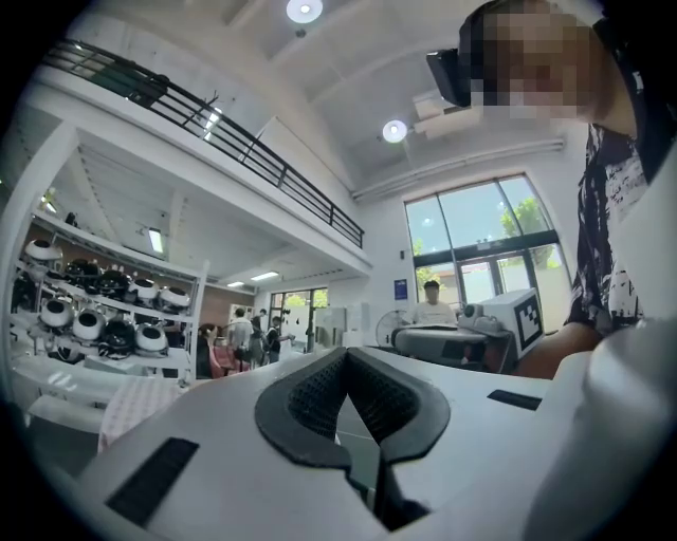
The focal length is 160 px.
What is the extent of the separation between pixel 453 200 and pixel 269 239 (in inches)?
184.08

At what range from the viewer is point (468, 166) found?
3.271m

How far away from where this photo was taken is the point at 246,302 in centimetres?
626.0

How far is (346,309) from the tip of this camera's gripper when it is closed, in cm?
393.8

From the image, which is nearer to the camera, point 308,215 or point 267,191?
point 267,191

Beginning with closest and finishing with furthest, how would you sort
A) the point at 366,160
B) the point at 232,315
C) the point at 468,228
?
the point at 468,228 < the point at 366,160 < the point at 232,315

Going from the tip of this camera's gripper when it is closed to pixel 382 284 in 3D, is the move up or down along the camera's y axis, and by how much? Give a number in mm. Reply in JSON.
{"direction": "down", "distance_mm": 315}

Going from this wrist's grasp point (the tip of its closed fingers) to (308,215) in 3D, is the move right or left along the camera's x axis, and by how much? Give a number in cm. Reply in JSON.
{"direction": "left", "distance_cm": 55.6}

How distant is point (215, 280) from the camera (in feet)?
17.588

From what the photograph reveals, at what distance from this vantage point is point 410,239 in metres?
3.980

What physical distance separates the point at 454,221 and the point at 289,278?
17.789ft

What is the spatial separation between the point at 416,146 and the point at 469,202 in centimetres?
215.3

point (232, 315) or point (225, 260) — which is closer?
point (225, 260)

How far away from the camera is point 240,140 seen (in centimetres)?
171.6

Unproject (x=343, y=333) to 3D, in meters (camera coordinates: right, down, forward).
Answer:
(-0.008, 1.503, 3.628)

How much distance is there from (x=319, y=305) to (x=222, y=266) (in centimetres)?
333.9

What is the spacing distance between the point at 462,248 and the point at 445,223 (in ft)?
2.661

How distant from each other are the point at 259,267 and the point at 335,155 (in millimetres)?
3623

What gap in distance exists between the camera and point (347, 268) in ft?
11.835

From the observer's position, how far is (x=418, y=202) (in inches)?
167.29

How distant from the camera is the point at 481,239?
120.06 inches

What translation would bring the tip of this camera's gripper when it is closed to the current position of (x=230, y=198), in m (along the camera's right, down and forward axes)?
(-1.266, -0.853, 1.362)

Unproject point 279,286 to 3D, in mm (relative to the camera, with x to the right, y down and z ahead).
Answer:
(-2528, 674, 6074)

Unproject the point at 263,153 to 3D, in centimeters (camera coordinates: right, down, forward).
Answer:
(-131.8, -193.0, 214.8)

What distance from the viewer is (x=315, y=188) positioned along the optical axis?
9.909ft

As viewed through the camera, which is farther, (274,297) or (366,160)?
(274,297)

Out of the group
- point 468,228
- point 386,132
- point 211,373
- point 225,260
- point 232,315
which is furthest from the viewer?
point 232,315
